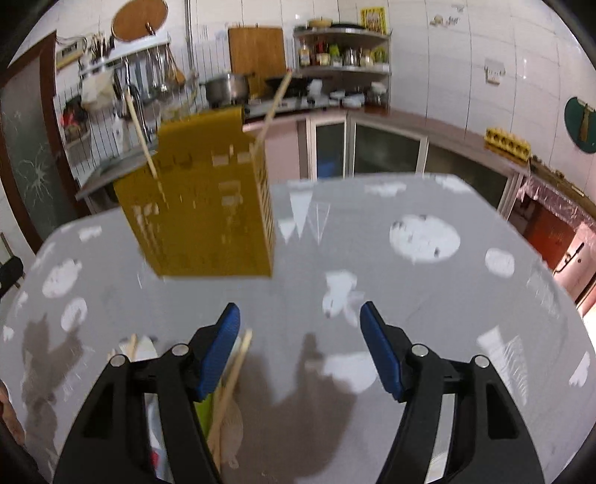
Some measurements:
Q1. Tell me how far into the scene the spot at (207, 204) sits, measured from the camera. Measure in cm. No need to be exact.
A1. 19 centimeters

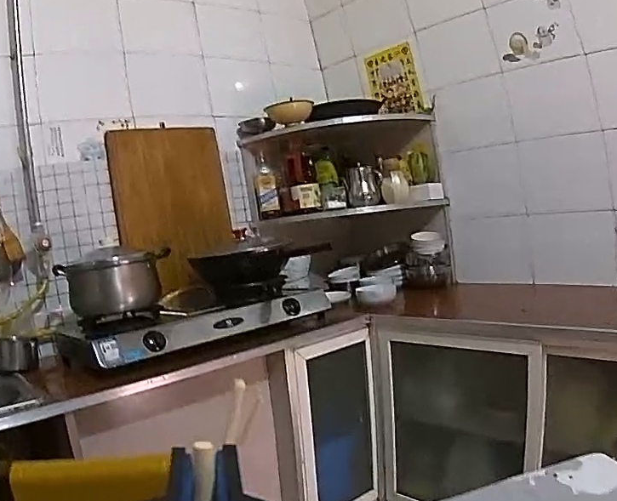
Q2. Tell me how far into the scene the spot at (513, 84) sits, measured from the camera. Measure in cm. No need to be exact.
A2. 169 centimeters

